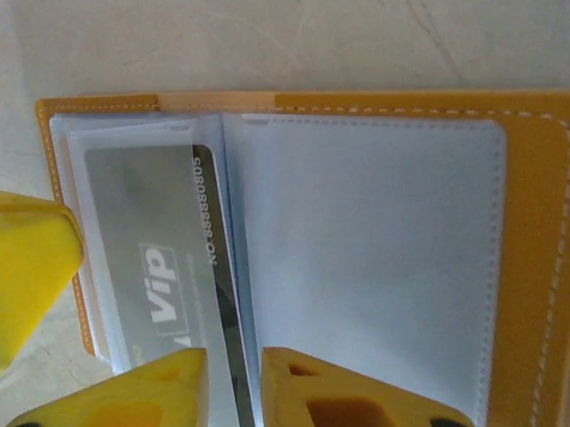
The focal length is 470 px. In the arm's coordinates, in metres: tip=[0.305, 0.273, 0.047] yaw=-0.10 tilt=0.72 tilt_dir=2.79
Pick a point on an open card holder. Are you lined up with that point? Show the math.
Open card holder: pixel (538, 268)
Going straight down, the gripper lands at: (313, 311)
Offset right in the picture ≈ 0.043 m
Offset up in the picture ≈ 0.023 m
Picture right, in the arm's axes = (cos(yaw), sin(yaw)) = (cos(-0.10), sin(-0.10)) = (0.995, -0.100)
Picture up, in the arm's axes = (-sin(yaw), cos(yaw)) = (0.100, 0.995)
Move = offset right × picture right + offset up × picture up = 0.043 × (0.995, -0.100) + 0.023 × (0.100, 0.995) = (0.045, 0.019) m
Target = tip + move = (0.305, 0.273) + (0.045, 0.019) = (0.350, 0.292) m
Distance to move = √(0.045² + 0.019²) = 0.049 m
Lined up (within 0.02 m)? 0.049 ≥ 0.02, so no
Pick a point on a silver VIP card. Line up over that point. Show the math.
Silver VIP card: pixel (154, 254)
Going straight down, the gripper lands at: (313, 311)
Offset right in the picture ≈ -0.049 m
Offset up in the picture ≈ 0.004 m
Picture right, in the arm's axes = (cos(yaw), sin(yaw)) = (cos(-0.10), sin(-0.10)) = (0.995, -0.100)
Picture up, in the arm's axes = (-sin(yaw), cos(yaw)) = (0.100, 0.995)
Move = offset right × picture right + offset up × picture up = -0.049 × (0.995, -0.100) + 0.004 × (0.100, 0.995) = (-0.048, 0.009) m
Target = tip + move = (0.305, 0.273) + (-0.048, 0.009) = (0.257, 0.282) m
Distance to move = √((-0.048)² + 0.009²) = 0.049 m
Lined up to begin with (within 0.02 m)? 0.049 ≥ 0.02, so no
